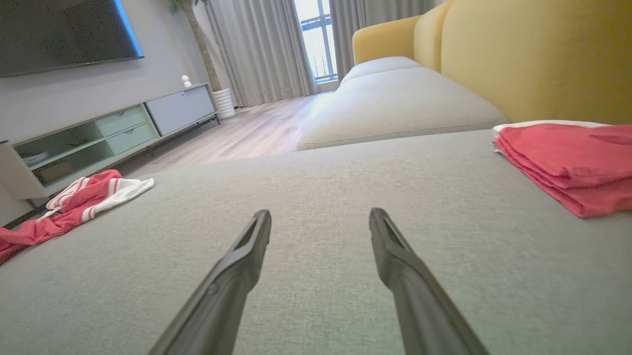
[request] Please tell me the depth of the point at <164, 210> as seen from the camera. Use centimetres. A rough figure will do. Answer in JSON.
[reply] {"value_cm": 37}
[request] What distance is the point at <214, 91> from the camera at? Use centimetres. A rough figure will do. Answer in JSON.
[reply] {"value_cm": 330}
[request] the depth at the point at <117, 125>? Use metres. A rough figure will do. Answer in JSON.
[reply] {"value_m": 1.90}
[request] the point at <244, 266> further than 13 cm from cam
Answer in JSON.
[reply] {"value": false}
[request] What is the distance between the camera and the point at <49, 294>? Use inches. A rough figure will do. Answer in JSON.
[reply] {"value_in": 11}
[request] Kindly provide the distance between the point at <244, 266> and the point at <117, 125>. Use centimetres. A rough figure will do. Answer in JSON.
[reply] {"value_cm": 248}
